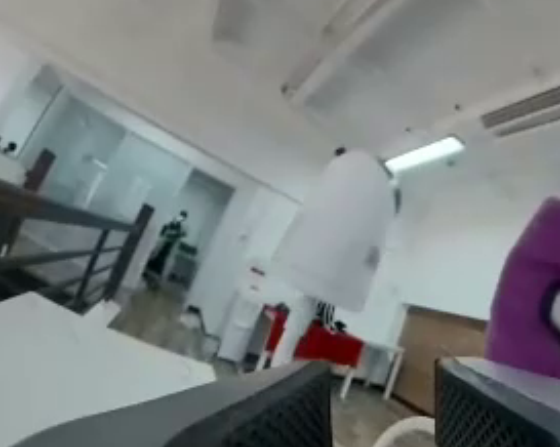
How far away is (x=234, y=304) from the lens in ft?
12.93

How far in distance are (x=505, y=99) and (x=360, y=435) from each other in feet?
11.99

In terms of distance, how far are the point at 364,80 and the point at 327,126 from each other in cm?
126.3

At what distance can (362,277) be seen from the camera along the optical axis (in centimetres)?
21.5

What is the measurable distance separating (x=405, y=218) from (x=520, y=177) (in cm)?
205.3

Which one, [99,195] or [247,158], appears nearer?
[247,158]

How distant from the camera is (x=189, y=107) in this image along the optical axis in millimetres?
4233

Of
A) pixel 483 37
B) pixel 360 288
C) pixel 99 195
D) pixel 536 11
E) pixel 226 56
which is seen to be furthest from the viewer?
pixel 99 195

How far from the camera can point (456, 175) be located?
3892 mm

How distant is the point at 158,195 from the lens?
229.20 inches

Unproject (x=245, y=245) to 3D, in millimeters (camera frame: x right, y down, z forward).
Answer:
(-485, 297, 4439)

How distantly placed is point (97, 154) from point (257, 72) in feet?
10.81

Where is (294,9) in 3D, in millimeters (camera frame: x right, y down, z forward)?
(31, -2399, 3125)

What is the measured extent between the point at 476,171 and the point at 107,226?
13.351 feet

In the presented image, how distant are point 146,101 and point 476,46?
13.193ft

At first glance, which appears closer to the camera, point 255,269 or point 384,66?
point 384,66

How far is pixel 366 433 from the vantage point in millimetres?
2682

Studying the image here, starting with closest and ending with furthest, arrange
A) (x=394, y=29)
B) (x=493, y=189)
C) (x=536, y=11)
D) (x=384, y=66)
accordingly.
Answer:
1. (x=536, y=11)
2. (x=394, y=29)
3. (x=384, y=66)
4. (x=493, y=189)

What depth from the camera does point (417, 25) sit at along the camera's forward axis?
237.5 centimetres

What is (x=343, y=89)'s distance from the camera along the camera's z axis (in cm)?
382.8

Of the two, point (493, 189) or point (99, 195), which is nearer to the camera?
point (493, 189)

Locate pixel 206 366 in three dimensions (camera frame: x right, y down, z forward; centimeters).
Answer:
(-26.0, 46.7, 102.5)

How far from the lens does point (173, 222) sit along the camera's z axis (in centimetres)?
644.9
